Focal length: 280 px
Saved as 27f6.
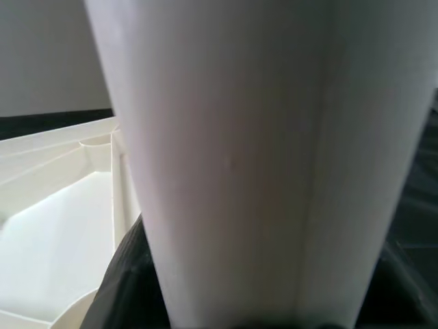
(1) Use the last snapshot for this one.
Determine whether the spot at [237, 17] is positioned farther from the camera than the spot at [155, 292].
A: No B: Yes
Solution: A
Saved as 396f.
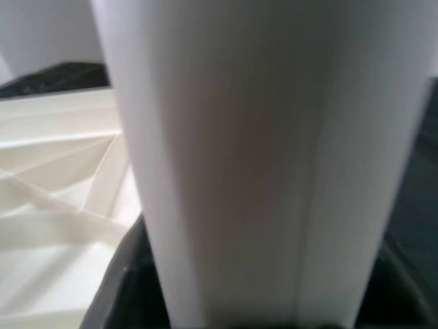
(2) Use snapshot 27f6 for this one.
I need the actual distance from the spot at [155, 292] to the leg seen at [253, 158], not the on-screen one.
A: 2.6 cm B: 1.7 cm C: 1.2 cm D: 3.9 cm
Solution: D
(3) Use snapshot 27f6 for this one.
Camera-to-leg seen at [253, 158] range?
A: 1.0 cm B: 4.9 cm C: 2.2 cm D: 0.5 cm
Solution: B
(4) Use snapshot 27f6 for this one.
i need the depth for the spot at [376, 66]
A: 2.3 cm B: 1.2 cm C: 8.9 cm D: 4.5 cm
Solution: D
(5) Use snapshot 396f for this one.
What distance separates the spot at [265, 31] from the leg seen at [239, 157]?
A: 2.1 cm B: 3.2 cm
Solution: A
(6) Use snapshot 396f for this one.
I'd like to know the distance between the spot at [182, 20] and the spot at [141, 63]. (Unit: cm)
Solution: 1.1 cm.
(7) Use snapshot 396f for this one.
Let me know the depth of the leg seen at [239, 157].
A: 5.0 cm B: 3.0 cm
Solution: A
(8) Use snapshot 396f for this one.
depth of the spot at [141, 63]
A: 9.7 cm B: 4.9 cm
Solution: B
